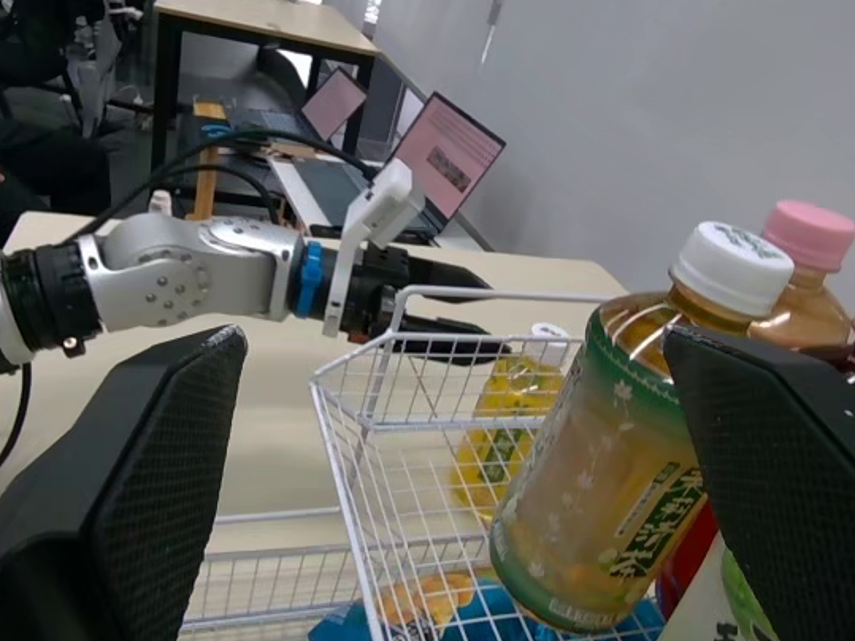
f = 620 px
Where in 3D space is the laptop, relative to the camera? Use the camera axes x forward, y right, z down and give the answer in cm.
(120.1, 8.0, -27.2)
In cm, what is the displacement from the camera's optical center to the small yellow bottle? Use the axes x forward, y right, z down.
(42.9, 8.2, 6.5)
